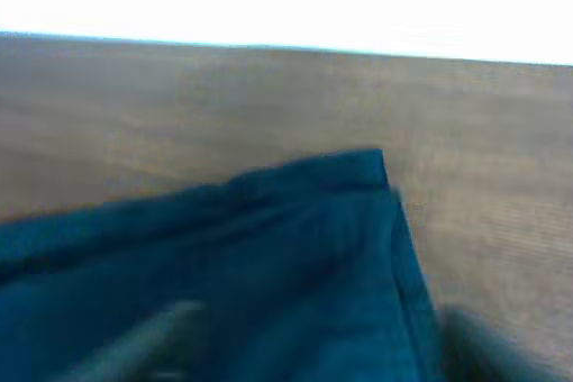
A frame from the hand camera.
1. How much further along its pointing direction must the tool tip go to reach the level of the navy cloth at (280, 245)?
Approx. 137 millimetres.
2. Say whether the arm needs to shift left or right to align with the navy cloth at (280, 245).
My answer: left.
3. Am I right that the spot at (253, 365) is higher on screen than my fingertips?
No.
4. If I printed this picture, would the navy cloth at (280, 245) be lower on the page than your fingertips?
No.
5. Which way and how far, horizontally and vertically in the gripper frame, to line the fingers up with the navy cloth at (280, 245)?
Move the gripper 25 millimetres left and 67 millimetres down.
